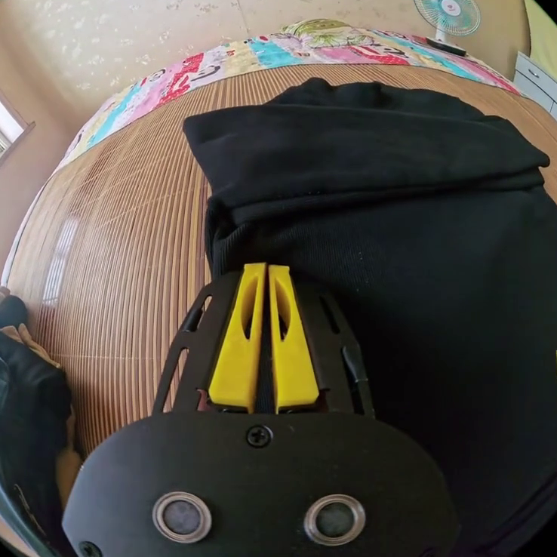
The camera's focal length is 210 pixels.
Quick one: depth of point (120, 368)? About 18.5cm
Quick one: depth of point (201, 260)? About 22.6cm
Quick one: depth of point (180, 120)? About 39.0cm
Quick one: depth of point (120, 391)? About 17.5cm
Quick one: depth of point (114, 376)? About 18.2cm
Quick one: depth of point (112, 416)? About 16.3cm
